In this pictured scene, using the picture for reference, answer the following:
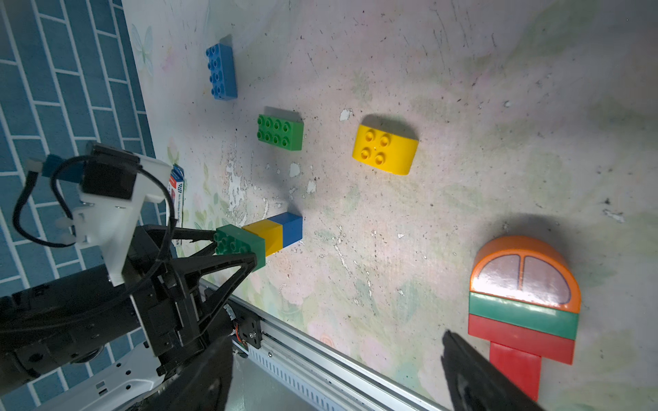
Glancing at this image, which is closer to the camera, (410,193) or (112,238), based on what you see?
(112,238)

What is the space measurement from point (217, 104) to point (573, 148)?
44.9cm

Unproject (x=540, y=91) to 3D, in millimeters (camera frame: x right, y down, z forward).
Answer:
(145, -79, 162)

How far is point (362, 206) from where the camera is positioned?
0.265 meters

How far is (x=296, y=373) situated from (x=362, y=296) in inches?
9.27

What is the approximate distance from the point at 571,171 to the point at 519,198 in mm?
33

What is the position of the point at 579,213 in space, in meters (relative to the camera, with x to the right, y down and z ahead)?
(0.173, 0.001, 0.162)

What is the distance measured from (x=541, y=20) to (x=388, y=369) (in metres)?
0.340

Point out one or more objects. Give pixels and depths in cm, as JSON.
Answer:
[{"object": "blue brick", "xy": [221, 71], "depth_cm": 33.5}]

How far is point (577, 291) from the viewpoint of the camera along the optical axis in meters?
0.147

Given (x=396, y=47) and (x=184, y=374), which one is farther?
(x=396, y=47)

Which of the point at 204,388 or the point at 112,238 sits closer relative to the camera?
the point at 204,388

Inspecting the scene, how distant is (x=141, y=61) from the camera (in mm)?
540

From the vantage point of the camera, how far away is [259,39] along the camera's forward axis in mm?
309

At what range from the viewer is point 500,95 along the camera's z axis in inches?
6.87

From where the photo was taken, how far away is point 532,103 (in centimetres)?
16.5

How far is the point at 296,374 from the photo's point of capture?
417mm

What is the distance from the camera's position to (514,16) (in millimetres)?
162
